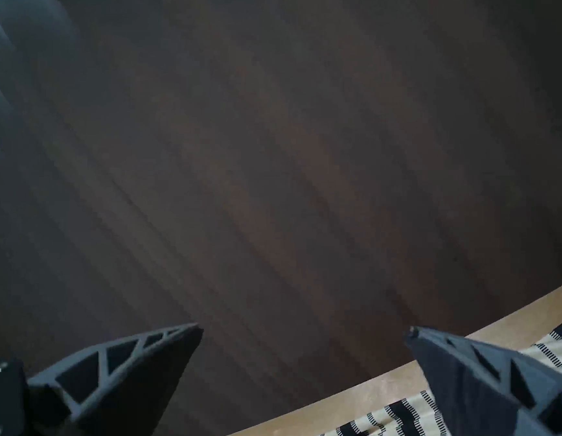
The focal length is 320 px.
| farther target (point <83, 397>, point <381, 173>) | point <381, 173> |
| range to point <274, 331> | 101.3 centimeters |
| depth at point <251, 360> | 108.8 centimeters |
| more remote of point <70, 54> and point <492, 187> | point <70, 54> |
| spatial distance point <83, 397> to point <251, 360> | 112.5 centimeters |
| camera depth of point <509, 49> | 57.5 centimeters |
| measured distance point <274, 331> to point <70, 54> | 104.1 centimeters |
